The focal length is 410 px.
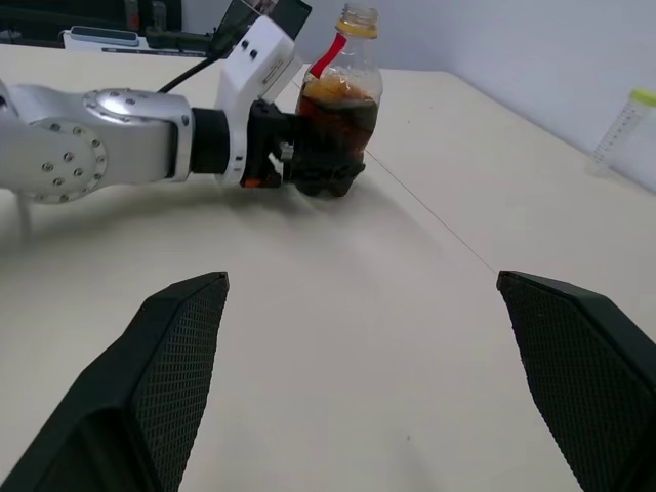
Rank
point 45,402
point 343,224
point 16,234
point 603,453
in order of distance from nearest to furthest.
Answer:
point 603,453
point 45,402
point 16,234
point 343,224

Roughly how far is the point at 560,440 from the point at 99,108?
0.894 ft

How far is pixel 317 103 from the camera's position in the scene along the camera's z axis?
310 millimetres

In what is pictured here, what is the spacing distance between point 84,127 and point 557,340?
25.2 centimetres

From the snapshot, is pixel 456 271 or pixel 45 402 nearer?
pixel 45 402

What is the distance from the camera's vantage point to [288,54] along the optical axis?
27.1 centimetres

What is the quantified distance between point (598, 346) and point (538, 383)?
0.02 m

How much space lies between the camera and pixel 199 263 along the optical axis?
0.893 feet

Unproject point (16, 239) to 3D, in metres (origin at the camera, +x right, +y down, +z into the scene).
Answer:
(-0.192, -0.002, 0.254)

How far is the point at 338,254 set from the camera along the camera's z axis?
314mm

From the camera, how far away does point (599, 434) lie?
0.07m

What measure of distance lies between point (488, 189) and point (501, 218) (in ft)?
0.19

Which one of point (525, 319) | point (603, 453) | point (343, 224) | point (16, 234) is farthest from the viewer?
point (343, 224)

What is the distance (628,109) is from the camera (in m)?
0.53

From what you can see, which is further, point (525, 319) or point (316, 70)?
point (316, 70)

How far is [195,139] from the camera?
0.28 m

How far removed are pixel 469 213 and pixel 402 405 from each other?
0.24m

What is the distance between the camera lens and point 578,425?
72mm

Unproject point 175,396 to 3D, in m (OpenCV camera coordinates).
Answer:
(-0.025, 0.026, 0.069)

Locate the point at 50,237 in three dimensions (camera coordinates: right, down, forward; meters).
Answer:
(-0.175, -0.004, 0.261)

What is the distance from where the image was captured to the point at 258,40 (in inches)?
10.66

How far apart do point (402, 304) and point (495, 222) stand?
177 mm

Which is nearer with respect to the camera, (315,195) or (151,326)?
(151,326)
